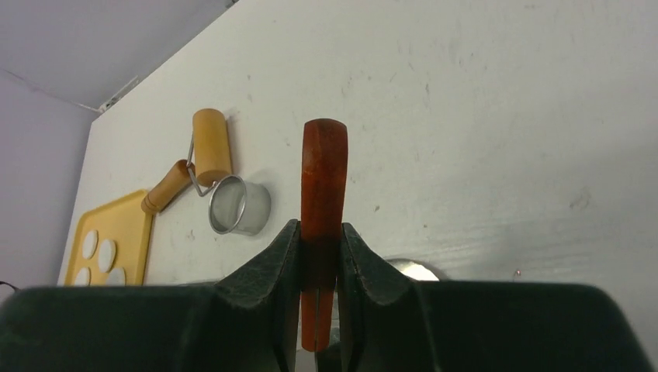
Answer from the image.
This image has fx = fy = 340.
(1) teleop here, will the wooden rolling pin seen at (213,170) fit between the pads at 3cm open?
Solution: no
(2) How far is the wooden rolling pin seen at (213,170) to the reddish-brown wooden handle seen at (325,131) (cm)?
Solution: My estimate is 30cm.
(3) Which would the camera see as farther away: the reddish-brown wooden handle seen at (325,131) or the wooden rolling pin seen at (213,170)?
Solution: That would be the wooden rolling pin.
